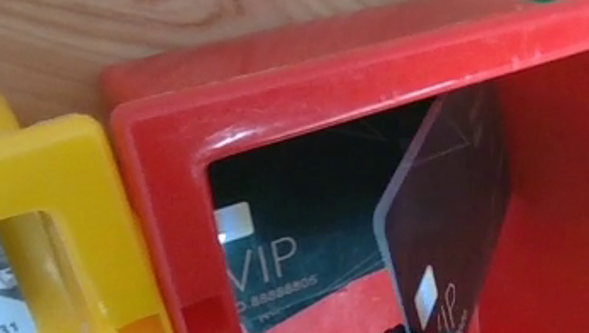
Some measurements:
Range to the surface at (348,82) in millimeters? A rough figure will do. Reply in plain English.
The camera is separated from the surface at (348,82) by 120 mm.
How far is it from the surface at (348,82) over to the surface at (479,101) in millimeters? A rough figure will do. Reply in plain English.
The surface at (348,82) and the surface at (479,101) sit about 71 mm from each other.
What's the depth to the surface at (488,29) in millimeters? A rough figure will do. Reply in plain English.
The surface at (488,29) lies at roughly 129 mm from the camera.
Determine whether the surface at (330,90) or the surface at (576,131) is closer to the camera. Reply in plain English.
Out of the surface at (330,90) and the surface at (576,131), closest to the camera is the surface at (330,90).
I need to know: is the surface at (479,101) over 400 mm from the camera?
No.
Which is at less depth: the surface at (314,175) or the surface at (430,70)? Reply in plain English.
Of the surface at (314,175) and the surface at (430,70), the camera is closer to the surface at (430,70).
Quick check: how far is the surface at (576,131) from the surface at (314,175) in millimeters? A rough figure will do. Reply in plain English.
A straight line from the surface at (576,131) to the surface at (314,175) would be 66 mm long.
